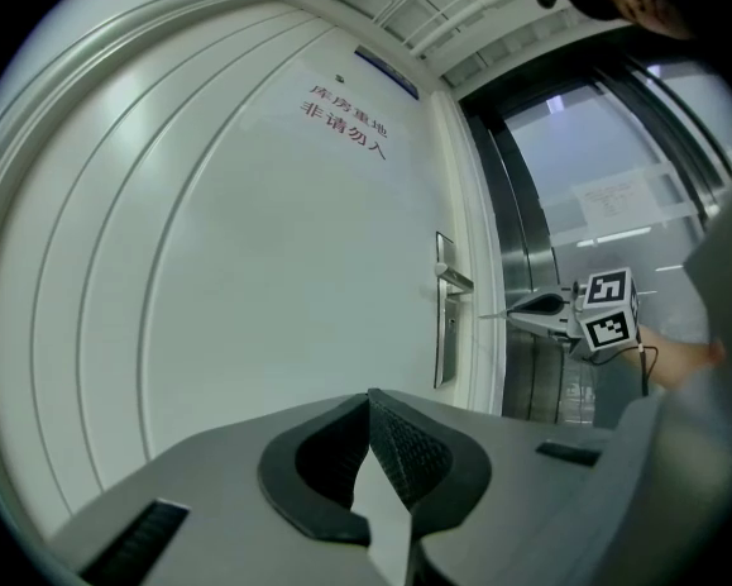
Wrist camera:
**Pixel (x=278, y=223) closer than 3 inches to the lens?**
Nope

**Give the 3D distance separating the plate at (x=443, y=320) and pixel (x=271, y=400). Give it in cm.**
33 centimeters

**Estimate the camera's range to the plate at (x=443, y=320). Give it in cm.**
37 centimeters

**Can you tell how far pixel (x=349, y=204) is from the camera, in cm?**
28 centimeters

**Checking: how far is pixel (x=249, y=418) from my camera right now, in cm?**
16 centimeters

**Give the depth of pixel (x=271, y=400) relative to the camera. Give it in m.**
0.18 meters

